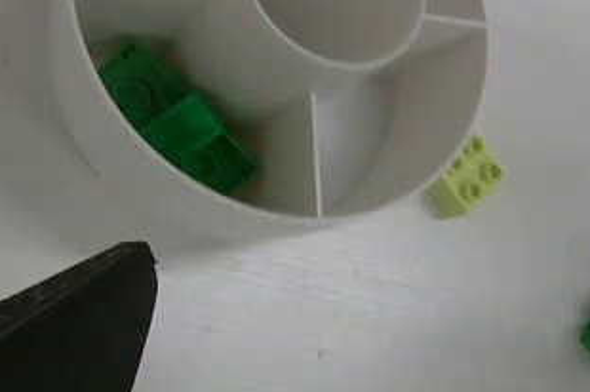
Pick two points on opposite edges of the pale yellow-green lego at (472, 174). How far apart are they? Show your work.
True size ≈ 4.1 cm
Opposite edges: (439, 216), (492, 151)
Size in pixels = √((492 − 439)² + (216 − 151)²) = 84 px
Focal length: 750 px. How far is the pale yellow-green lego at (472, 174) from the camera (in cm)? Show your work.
Distance = focal length × true size ÷ size in pixels = 750 × 4.1 ÷ 84 = 36.6 cm
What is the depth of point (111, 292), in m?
0.13
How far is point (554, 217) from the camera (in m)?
0.41
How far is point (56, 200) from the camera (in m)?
0.28
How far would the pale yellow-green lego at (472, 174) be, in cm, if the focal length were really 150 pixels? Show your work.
Distance = focal length × true size ÷ size in pixels = 150 × 4.1 ÷ 84 = 7.3 cm
